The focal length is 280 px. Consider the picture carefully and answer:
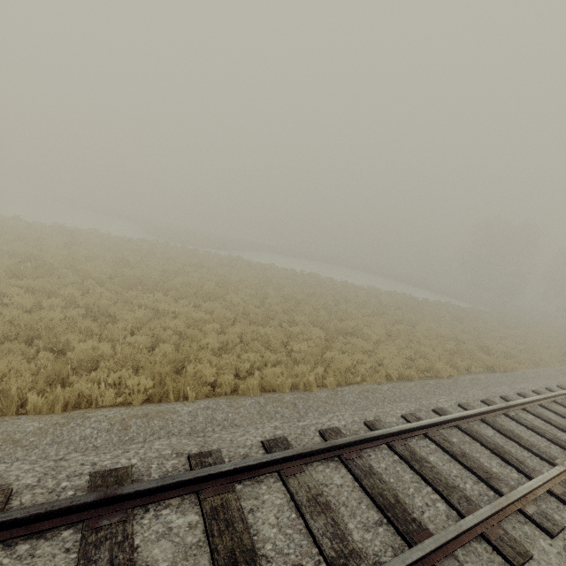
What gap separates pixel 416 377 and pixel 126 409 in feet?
24.8

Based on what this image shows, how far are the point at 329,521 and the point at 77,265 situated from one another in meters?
13.3

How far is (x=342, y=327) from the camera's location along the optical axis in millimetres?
12789

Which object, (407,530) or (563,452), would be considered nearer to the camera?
(407,530)

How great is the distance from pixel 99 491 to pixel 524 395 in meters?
10.8

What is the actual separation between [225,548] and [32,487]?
6.96 ft

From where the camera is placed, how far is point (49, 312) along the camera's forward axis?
289 inches

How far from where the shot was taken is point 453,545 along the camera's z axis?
330 cm

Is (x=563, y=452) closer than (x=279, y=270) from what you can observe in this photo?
Yes

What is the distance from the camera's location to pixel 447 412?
21.0ft

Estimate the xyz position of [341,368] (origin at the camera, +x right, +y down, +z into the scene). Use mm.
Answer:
(1619, 2350, 7793)

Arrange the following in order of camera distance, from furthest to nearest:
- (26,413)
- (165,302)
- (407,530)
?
(165,302) > (26,413) > (407,530)

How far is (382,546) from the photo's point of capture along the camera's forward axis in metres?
3.20

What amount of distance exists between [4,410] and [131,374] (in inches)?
72.1

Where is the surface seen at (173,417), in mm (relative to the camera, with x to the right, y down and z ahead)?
(-1777, 2195, 4605)

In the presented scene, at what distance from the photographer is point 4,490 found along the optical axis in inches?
111

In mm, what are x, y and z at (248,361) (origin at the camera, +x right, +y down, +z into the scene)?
(-949, 2181, 7887)

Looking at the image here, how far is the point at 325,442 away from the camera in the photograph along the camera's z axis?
14.0ft

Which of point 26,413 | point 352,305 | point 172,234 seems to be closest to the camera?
point 26,413

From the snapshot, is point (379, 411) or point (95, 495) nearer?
point (95, 495)

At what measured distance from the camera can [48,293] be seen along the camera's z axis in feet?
29.2

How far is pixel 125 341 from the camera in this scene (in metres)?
7.37

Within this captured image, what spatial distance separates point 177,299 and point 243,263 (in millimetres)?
13914
